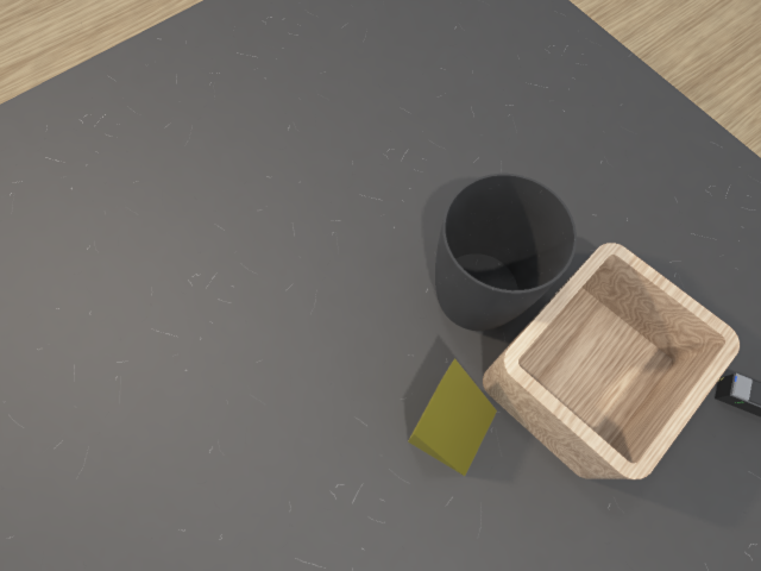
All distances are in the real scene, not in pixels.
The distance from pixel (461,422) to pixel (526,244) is 125 millimeters.
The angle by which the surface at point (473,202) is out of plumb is 1 deg.
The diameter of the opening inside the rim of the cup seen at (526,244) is 70 millimeters.
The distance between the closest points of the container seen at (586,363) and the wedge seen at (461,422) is 4 millimeters.
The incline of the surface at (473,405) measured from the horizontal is 57 deg.
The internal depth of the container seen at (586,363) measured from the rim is 57 millimeters.
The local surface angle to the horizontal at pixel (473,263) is 0 deg.
